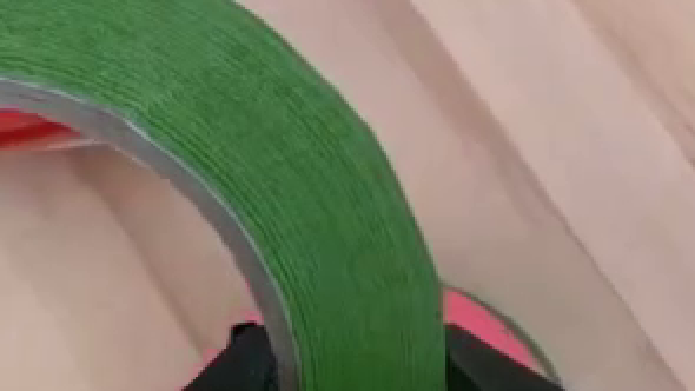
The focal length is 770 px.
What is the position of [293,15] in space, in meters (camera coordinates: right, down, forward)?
(-0.021, -0.067, 0.286)

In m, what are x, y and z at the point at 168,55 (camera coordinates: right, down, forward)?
(-0.020, -0.015, 0.083)

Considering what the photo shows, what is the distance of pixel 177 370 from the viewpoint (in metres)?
0.280

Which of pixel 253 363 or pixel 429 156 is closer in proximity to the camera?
pixel 253 363

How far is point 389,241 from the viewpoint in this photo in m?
0.087

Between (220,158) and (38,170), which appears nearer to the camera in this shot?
(220,158)

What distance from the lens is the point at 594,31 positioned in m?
0.275

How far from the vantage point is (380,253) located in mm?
87

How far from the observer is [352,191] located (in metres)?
0.086

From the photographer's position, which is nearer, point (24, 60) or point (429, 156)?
point (24, 60)

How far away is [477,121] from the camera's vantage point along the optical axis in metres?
0.276

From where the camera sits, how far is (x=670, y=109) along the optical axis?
0.271 m

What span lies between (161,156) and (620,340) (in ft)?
0.723

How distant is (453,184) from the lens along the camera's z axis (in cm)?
27.5

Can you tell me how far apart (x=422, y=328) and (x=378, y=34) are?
207mm

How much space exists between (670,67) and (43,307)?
0.804 ft

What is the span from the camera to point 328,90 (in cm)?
8.5

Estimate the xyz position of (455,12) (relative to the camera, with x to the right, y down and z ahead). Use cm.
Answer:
(3.8, -6.5, 28.0)

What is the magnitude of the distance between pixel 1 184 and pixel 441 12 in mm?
182
